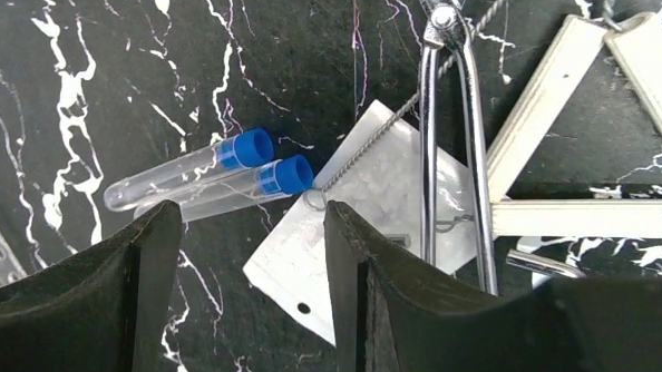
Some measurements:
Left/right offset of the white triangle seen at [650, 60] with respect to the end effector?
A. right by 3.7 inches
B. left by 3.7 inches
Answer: A
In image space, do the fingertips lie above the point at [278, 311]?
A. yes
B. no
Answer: A
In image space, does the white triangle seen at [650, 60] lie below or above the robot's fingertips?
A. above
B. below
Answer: A
